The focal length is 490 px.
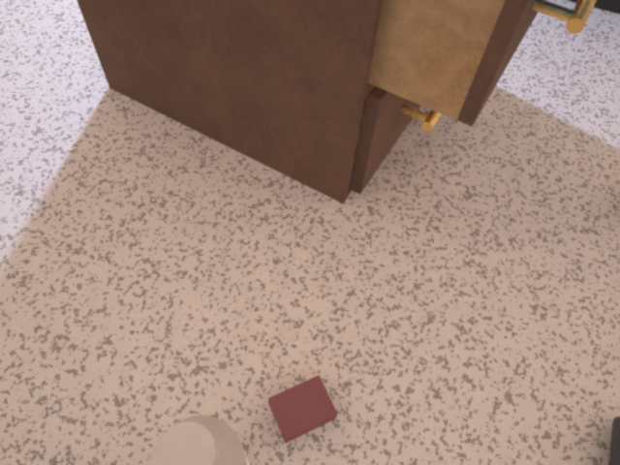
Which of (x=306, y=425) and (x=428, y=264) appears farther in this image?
(x=428, y=264)

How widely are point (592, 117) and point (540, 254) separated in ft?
0.712

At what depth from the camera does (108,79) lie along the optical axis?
547mm

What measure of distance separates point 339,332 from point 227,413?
0.360 ft

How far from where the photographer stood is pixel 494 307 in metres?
0.431

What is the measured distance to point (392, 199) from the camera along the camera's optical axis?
0.491 m

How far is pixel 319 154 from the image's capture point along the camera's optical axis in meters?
0.448

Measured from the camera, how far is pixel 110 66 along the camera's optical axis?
0.524 metres

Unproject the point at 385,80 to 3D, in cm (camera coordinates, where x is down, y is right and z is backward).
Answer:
(-11.3, 5.6, -36.6)

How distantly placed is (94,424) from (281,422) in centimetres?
14.0

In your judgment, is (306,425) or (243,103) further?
(243,103)

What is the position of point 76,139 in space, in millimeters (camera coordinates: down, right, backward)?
(-98, -246, -515)

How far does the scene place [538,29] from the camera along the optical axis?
0.658 m

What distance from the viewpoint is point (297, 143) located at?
0.453 m

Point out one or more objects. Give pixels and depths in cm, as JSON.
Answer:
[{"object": "block", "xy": [302, 408], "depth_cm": 36.1}]

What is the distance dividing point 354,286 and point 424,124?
0.531 ft

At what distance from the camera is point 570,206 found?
1.628ft

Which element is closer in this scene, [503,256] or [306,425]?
[306,425]
